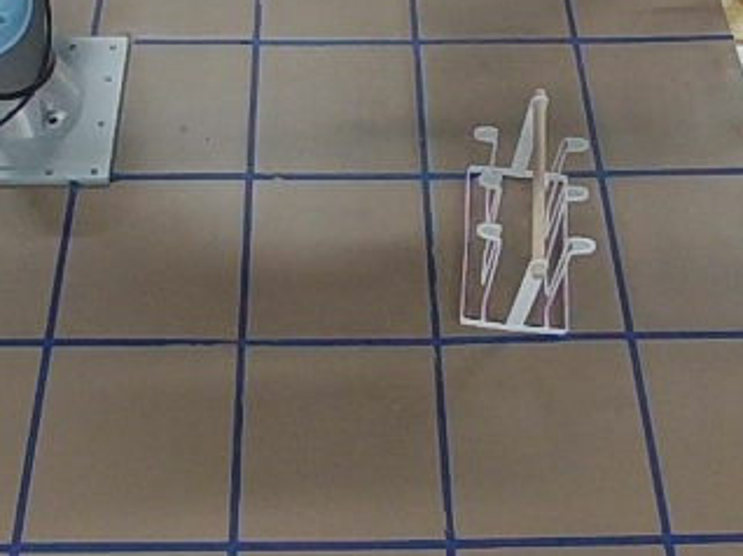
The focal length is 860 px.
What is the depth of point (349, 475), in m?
0.982
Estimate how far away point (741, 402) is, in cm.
101.7
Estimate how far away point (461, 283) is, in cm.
109.4
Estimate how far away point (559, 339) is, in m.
1.058
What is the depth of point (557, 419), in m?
1.011
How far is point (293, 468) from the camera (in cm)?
98.6
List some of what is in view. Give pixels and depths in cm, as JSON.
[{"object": "white wire cup rack", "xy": [517, 248], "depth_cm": 111.8}]
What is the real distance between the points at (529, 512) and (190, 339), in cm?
44.4
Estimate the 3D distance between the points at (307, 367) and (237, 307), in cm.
12.0
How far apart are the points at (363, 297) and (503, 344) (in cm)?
18.2
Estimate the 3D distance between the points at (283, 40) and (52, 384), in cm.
59.8
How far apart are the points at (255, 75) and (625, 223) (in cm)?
55.9
